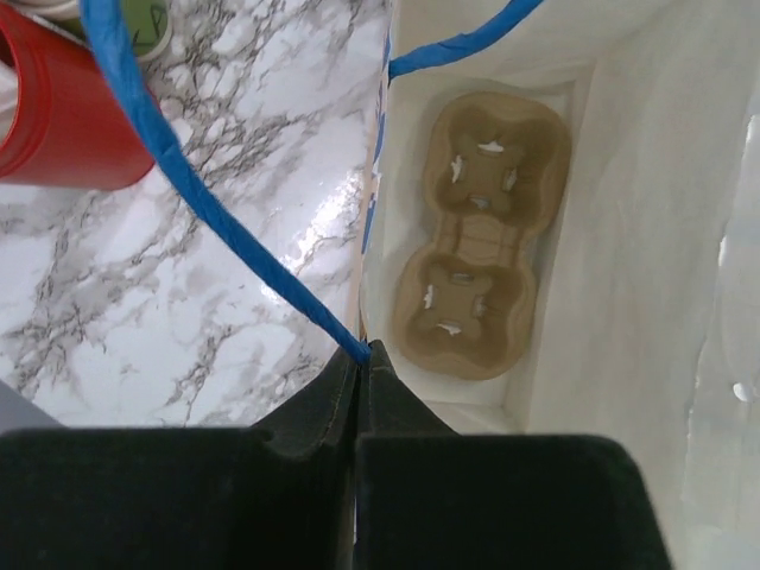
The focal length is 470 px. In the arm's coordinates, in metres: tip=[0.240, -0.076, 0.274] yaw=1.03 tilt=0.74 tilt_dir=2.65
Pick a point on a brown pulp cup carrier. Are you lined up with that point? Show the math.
Brown pulp cup carrier: pixel (494, 177)
Going straight down, the gripper lands at: (387, 274)
Offset right in the picture ~ 0.082 m
Offset up in the picture ~ 0.076 m
Picture right, in the arm's axes = (cos(yaw), sin(yaw)) = (cos(1.03), sin(1.03)) = (0.515, 0.857)
Picture up, in the arm's axes = (-sin(yaw), cos(yaw)) = (-0.857, 0.515)
Move = offset right * picture right + offset up * picture up = 0.082 * (0.515, 0.857) + 0.076 * (-0.857, 0.515) = (-0.023, 0.109) m
New position = tip + move = (0.240, -0.076) + (-0.023, 0.109) = (0.217, 0.033) m
Distance to move = sqrt((-0.023)**2 + 0.109**2) = 0.111 m
Lined up (within 0.02 m)? 0.111 >= 0.02, so no
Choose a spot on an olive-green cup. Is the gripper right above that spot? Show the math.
Olive-green cup: pixel (151, 35)
Going straight down, the gripper lands at: (387, 274)
Offset right in the picture ~ -0.177 m
Offset up in the picture ~ 0.182 m
Picture right, in the arm's axes = (cos(yaw), sin(yaw)) = (cos(1.03), sin(1.03)) = (0.515, 0.857)
Picture up, in the arm's axes = (-sin(yaw), cos(yaw)) = (-0.857, 0.515)
Move = offset right * picture right + offset up * picture up = -0.177 * (0.515, 0.857) + 0.182 * (-0.857, 0.515) = (-0.247, -0.058) m
New position = tip + move = (0.240, -0.076) + (-0.247, -0.058) = (-0.007, -0.134) m
Distance to move = sqrt((-0.247)**2 + (-0.058)**2) = 0.254 m
Lined up (within 0.02 m)? 0.254 >= 0.02, so no
